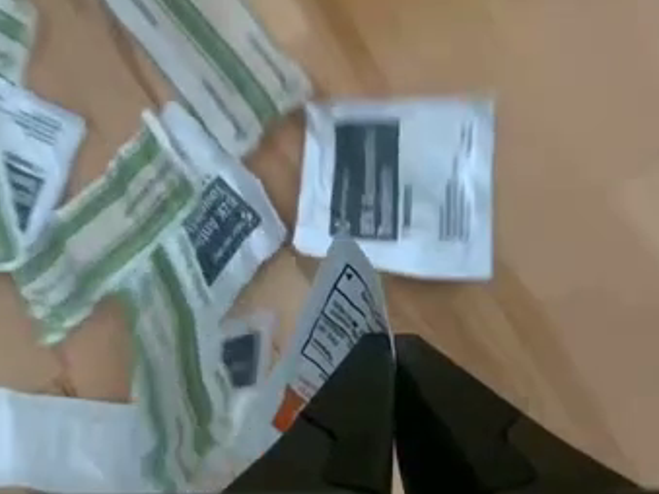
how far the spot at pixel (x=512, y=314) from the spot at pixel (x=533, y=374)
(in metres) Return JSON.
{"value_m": 0.017}

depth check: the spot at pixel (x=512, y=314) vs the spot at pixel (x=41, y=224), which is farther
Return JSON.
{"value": "spot at pixel (x=41, y=224)"}

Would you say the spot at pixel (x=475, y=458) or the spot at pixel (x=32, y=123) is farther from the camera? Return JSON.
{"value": "spot at pixel (x=32, y=123)"}

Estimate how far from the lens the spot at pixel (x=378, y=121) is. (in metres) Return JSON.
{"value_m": 0.184}

